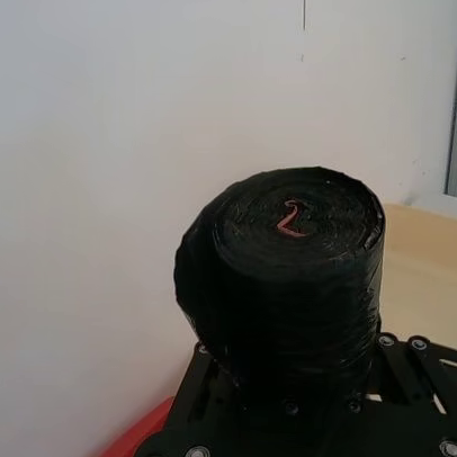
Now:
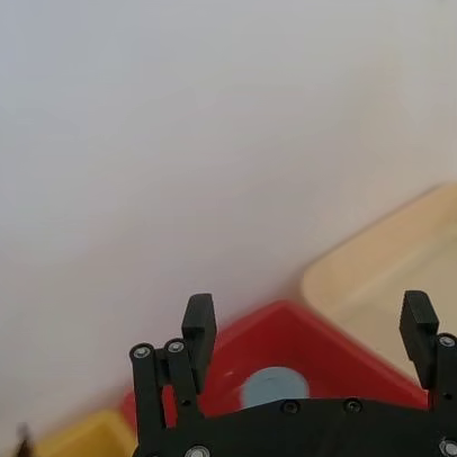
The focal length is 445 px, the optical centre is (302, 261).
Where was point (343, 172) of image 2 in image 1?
hidden
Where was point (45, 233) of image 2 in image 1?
out of view
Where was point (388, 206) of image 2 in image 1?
hidden
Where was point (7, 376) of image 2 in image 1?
out of view
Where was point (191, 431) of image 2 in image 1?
on the gripper
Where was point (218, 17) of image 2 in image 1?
[80, 69]
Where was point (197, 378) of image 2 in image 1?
on the gripper
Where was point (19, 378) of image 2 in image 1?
out of view
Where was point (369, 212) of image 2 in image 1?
hidden
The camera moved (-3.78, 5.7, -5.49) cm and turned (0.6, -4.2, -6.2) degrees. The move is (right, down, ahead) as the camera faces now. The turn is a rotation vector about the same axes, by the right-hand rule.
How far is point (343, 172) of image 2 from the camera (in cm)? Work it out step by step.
In image 1: hidden, so can't triangulate
Depth by eye ≈ 52.3 cm
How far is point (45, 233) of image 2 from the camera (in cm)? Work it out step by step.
In image 1: out of view, so can't triangulate
Depth by eye ≈ 29.4 cm
